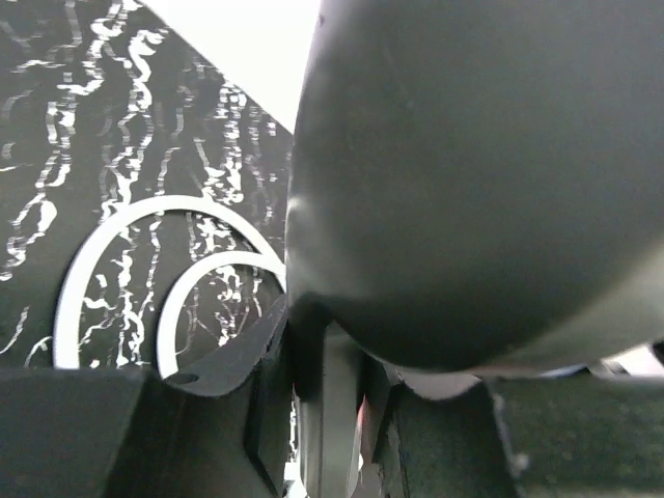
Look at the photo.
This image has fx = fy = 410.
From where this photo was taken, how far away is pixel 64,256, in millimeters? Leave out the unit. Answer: 312
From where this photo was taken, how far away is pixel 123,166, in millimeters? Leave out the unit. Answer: 388
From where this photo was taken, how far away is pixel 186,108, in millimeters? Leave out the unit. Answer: 493
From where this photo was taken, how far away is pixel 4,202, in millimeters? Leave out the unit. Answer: 291
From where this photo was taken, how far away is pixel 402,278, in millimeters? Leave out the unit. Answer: 64
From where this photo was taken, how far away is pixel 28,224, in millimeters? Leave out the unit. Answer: 299
